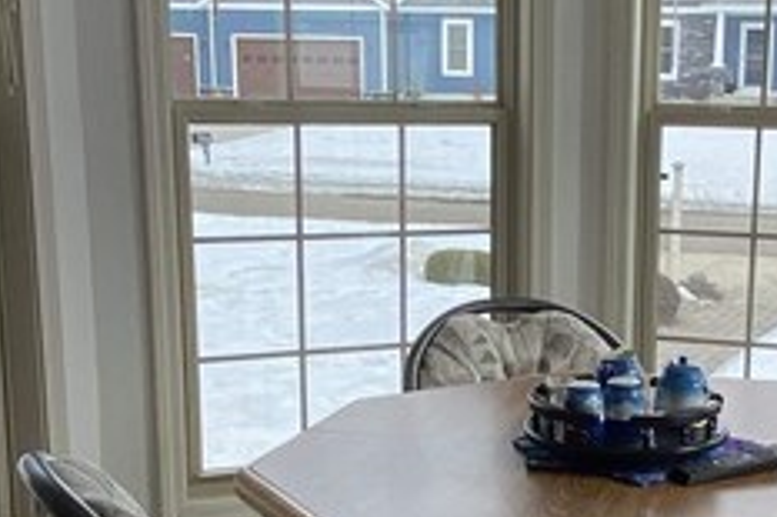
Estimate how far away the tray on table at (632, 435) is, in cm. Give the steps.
Opposite edges: (526, 420), (719, 441)
Physical span: about 33.4 cm
Span in pixels = sqrt((719 - 526)^2 + (441 - 420)^2) = 194 px
Focal length: about 1320 px
Depth = focal length * physical span / span in pixels = 1320 * 33.4 / 194 = 227.3 cm
